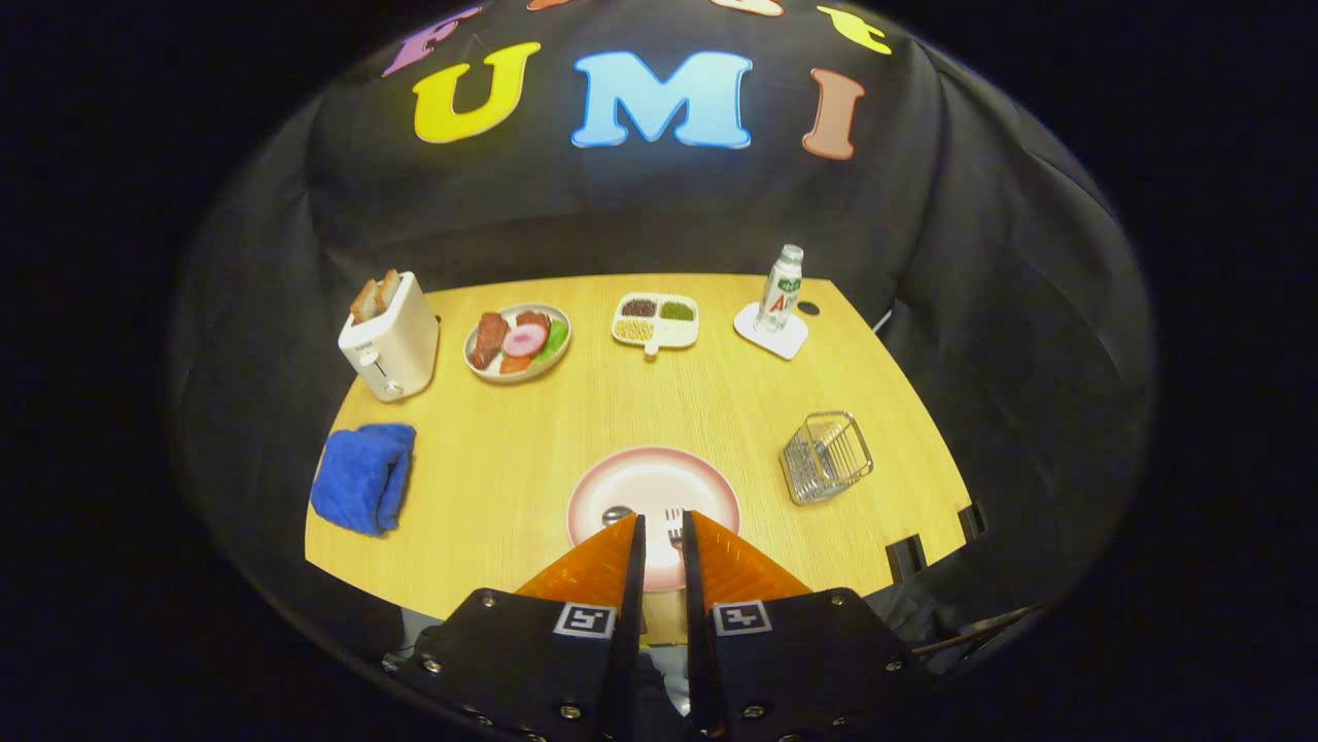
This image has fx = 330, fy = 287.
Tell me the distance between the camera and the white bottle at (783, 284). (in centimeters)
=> About 53.4 centimeters from the camera.
